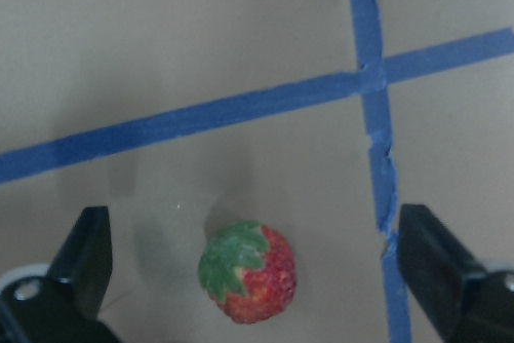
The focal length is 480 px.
Q: Shift the hand to face the strawberry: how much over and up or down, in metres? Reply in plain English.
A: In the wrist camera view, aligning the jaws with the strawberry takes a move of 0.002 metres to the left and 0.011 metres down.
Q: depth from camera for the strawberry
I need it in metres. Reply in plain English.
A: Seen from the camera, the strawberry lies at a depth of 0.145 metres.
